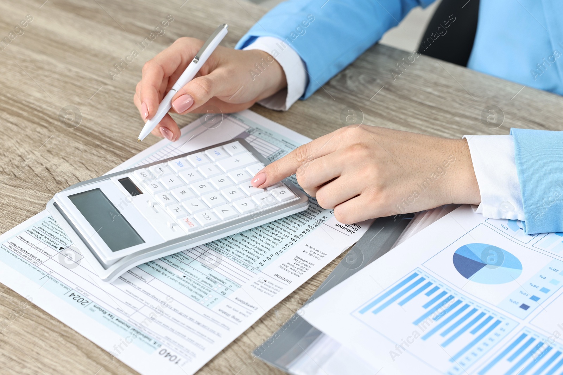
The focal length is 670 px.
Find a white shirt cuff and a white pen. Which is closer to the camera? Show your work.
White shirt cuff: pixel (496, 176), depth ~ 47.4 cm
White pen: pixel (185, 78), depth ~ 52.7 cm
Compare the depths: 47.4 < 52.7
Answer: white shirt cuff
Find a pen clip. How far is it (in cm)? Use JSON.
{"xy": [209, 42], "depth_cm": 53.1}
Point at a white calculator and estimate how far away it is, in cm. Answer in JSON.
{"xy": [170, 206], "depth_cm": 45.1}
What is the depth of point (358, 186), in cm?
46.7
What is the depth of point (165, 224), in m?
0.44
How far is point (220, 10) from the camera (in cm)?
71.7
